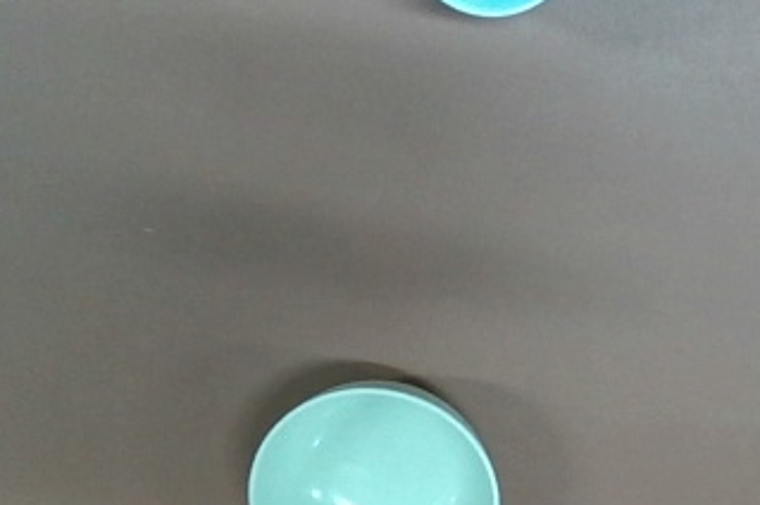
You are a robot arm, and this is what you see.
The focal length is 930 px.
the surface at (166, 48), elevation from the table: 0 cm
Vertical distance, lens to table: 49 cm
